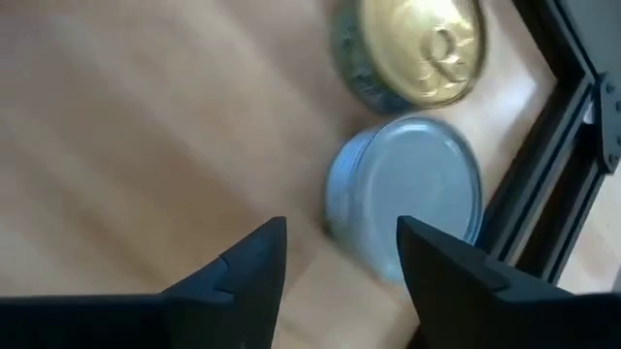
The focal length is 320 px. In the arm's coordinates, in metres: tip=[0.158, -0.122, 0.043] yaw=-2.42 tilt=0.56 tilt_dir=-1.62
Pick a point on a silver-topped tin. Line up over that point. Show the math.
Silver-topped tin: at (412, 189)
Where the gripper would land: (291, 213)
Gap right in the image ≈ 0.053 m
Gap up in the image ≈ 0.013 m
Image right, in the arm's axes = (cos(yaw), sin(yaw)) = (cos(-2.42), sin(-2.42)) = (-0.751, -0.661)
Image up, in the arm's axes = (-sin(yaw), cos(yaw)) = (0.661, -0.751)
Move = gap right × image right + gap up × image up = 0.053 × (-0.751, -0.661) + 0.013 × (0.661, -0.751) = (-0.031, -0.045) m
Goal = tip + move = (0.158, -0.122) + (-0.031, -0.045) = (0.127, -0.167) m
Distance to move = √((-0.031)² + (-0.045)²) = 0.055 m
Lined up before the move (within 0.02 m)? 0.055 ≥ 0.02, so no
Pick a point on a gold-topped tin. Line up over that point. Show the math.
Gold-topped tin: at (418, 47)
Where the gripper would land: (291, 213)
Gap right in the image ≈ 0.058 m
Gap up in the image ≈ 0.085 m
Image right, in the arm's axes = (cos(yaw), sin(yaw)) = (cos(-2.42), sin(-2.42)) = (-0.751, -0.661)
Image up, in the arm's axes = (-sin(yaw), cos(yaw)) = (0.661, -0.751)
Move = gap right × image right + gap up × image up = 0.058 × (-0.751, -0.661) + 0.085 × (0.661, -0.751) = (0.013, -0.102) m
Goal = tip + move = (0.158, -0.122) + (0.013, -0.102) = (0.171, -0.224) m
Distance to move = √(0.013² + (-0.102)²) = 0.103 m
Lined up before the move (within 0.02 m)? 0.103 ≥ 0.02, so no
